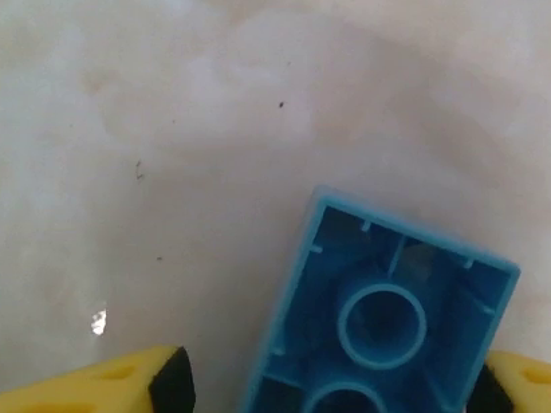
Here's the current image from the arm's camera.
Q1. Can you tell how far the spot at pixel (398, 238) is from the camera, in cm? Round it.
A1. 8 centimetres.

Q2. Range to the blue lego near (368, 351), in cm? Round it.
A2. 8 centimetres.

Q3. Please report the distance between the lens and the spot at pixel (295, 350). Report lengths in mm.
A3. 88 millimetres.

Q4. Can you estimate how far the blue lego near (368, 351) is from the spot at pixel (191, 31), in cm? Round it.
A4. 6 centimetres.

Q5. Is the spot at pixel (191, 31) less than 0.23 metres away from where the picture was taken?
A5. Yep.

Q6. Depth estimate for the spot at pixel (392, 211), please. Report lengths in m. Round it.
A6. 0.10 metres.

